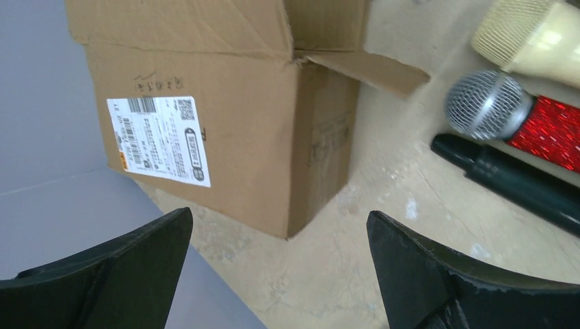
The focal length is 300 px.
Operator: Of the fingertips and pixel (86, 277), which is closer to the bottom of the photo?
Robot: Pixel (86, 277) is closer to the bottom edge than the fingertips.
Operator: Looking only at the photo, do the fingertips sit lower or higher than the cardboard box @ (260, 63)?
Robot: The fingertips are lower in the photo.
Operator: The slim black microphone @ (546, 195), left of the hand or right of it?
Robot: Right, judging by the image.
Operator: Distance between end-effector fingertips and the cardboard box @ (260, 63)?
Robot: Looks like 0.096 m.
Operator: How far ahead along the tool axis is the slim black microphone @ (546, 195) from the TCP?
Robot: About 0.045 m.
